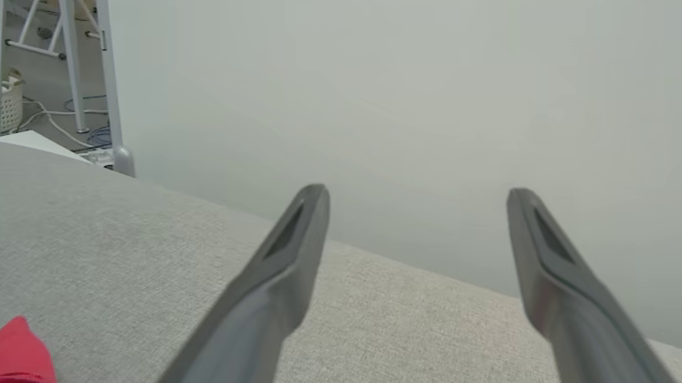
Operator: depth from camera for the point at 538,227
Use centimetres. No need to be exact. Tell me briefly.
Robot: Close to 9 centimeters.
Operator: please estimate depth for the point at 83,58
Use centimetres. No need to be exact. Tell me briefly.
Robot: Roughly 232 centimeters from the viewpoint.
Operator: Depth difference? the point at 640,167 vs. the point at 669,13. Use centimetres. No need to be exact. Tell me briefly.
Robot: 8 centimeters more distance.
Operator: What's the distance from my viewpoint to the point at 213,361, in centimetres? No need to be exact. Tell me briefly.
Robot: 7 centimeters from the camera.
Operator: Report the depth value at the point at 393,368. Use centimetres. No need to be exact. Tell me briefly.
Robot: Close to 33 centimeters.
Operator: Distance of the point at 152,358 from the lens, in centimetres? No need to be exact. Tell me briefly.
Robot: Approximately 33 centimeters.
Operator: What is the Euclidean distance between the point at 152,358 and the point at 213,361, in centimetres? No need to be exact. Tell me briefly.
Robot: Around 29 centimeters.
